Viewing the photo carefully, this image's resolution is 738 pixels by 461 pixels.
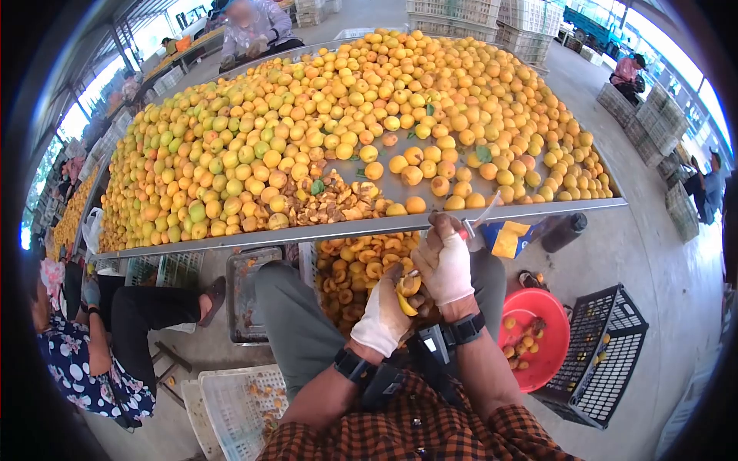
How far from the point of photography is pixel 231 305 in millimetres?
795

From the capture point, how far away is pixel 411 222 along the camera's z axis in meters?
0.436

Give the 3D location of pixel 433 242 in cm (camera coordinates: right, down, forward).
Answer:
(7.4, 1.8, 33.8)

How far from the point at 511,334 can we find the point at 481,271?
536 mm

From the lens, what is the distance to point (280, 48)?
1022mm

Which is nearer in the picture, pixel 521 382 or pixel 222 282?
pixel 521 382

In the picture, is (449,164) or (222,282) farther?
(222,282)

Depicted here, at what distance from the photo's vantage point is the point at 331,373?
274 mm

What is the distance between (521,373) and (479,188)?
28.38 inches

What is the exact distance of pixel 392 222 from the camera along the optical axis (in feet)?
1.435

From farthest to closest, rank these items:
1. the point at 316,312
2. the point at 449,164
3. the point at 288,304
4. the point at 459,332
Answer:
the point at 449,164 > the point at 316,312 > the point at 288,304 > the point at 459,332

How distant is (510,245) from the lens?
833 mm

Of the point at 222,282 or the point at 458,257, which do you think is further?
the point at 222,282

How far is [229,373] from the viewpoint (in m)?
0.468

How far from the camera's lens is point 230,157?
0.479m

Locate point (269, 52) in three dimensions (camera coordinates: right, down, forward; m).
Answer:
(-0.707, -1.113, 1.033)

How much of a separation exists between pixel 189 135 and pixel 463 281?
2.630 ft

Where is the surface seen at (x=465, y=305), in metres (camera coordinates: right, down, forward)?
(0.116, 0.104, 0.303)

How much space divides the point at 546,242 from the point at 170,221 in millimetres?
1382

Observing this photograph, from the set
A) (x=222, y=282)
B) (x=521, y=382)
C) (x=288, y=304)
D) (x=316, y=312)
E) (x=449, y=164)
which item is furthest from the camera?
(x=222, y=282)

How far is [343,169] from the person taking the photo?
58.8cm

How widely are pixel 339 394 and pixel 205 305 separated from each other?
2.764 ft

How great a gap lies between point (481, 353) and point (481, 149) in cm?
45.4
